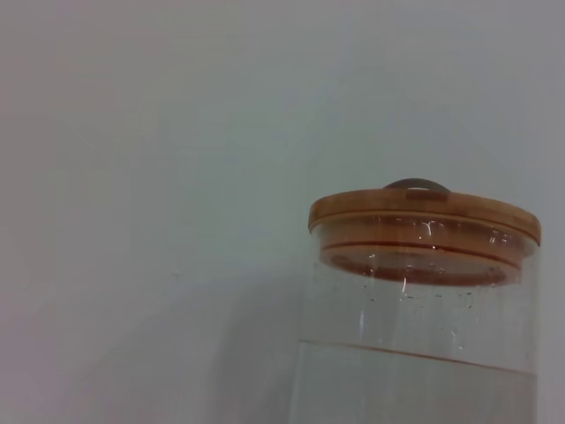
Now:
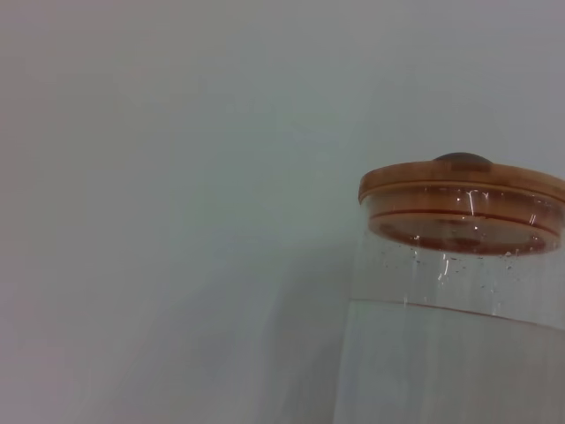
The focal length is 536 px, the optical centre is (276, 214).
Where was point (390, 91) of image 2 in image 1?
[343, 114]
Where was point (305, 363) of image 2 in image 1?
[253, 408]
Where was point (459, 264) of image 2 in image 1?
[416, 303]
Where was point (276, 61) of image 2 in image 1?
[223, 80]
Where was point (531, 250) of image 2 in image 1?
[492, 285]
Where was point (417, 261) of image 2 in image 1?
[371, 298]
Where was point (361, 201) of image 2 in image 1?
[311, 230]
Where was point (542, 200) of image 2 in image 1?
[502, 232]
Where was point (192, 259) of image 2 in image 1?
[128, 294]
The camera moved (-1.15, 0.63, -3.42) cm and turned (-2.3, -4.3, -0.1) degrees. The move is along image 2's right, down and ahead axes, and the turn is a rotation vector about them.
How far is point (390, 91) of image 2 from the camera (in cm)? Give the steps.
Match in image 1: (343, 114)
Lens distortion: small
With the camera's turn undone = (343, 114) rotated by (2.3, 4.3, 0.1) degrees = (385, 90)
Disparity in x = 385 - 390 = -5 px, too small to triangulate
Depth by eye ≈ 51.8 cm
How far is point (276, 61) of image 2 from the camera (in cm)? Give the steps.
Match in image 1: (223, 80)
Lens distortion: small
With the camera's turn undone = (223, 80) rotated by (2.3, 4.3, 0.1) degrees = (263, 58)
Disparity in x = 263 - 276 = -13 px
Pixels from centre = 263 - 276 = -13 px
Depth = (focal length × move right - pixels from centre × move ahead) / disparity = (536 × (-1.15) - (-13) × (-3.42)) / (-13) = (-616.4 - 44.46) / (-13) = -660.86 / (-13) = 50.8 cm
